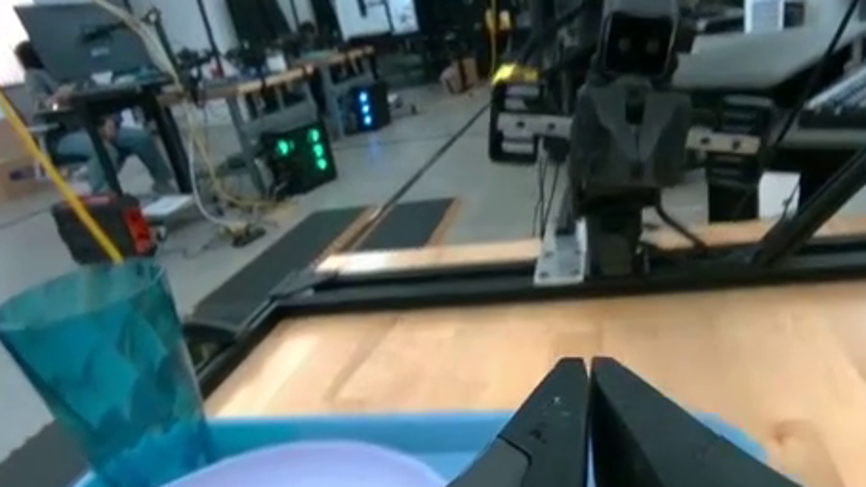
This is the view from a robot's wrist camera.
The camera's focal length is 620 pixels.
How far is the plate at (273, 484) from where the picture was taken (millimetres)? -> That's 392 millimetres.
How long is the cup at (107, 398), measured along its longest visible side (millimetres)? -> 145 millimetres.
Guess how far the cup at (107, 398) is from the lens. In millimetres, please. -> 360 millimetres from the camera.
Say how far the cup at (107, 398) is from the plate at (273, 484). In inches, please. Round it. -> Estimated: 4 inches.
